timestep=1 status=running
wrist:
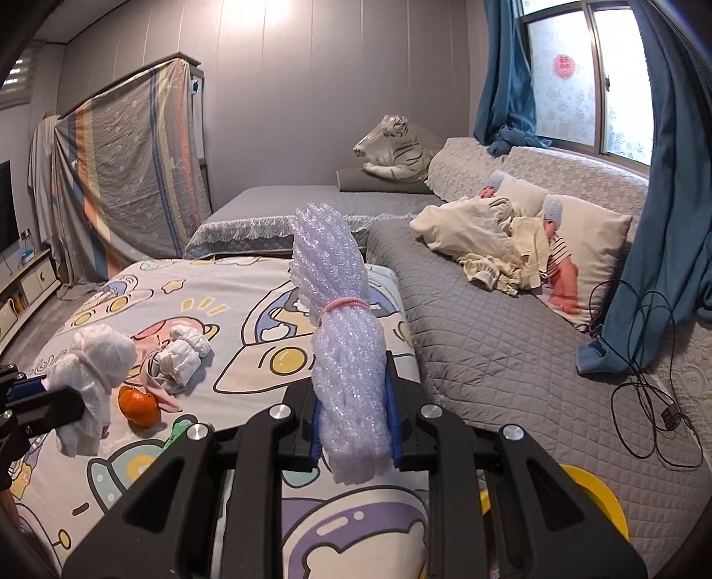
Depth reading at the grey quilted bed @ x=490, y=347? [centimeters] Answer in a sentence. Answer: I'd say 52.8 centimetres.
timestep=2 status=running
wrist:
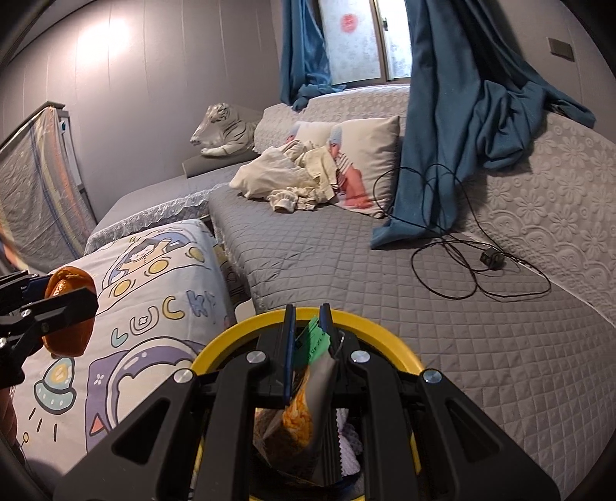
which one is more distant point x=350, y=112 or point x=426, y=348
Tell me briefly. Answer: point x=350, y=112
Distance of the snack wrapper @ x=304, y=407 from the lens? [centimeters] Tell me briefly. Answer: Roughly 6.1 centimetres.
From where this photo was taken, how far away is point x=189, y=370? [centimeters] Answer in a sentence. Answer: Its depth is about 6.6 centimetres.
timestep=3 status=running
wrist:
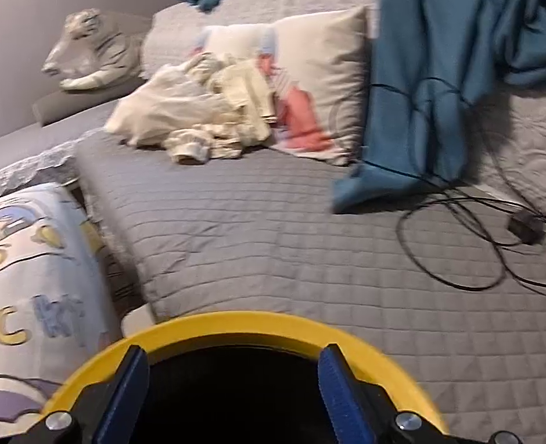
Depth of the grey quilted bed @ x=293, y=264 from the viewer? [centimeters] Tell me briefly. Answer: Approximately 47.8 centimetres.
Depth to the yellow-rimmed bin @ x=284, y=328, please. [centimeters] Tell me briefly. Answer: Roughly 26.3 centimetres.
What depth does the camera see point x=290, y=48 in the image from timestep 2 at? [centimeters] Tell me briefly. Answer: Somewhere near 129.9 centimetres.
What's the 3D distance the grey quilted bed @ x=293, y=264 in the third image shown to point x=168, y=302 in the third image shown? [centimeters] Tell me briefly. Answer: Looks like 20.3 centimetres.
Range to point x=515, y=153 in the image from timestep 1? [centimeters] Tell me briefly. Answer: Close to 112.8 centimetres.
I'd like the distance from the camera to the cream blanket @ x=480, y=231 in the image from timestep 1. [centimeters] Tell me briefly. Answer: 80.7 centimetres from the camera.
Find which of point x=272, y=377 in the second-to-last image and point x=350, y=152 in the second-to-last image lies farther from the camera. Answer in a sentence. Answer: I'd go with point x=350, y=152 in the second-to-last image.
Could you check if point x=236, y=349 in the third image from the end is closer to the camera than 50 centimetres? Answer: Yes
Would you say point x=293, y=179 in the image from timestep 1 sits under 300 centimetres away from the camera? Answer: Yes
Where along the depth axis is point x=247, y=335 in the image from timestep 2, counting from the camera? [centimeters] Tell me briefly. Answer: 27.9 centimetres.
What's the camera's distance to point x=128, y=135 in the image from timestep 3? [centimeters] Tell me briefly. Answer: Looks like 94.5 centimetres.
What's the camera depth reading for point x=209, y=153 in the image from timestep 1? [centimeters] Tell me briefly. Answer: About 183.9 centimetres.
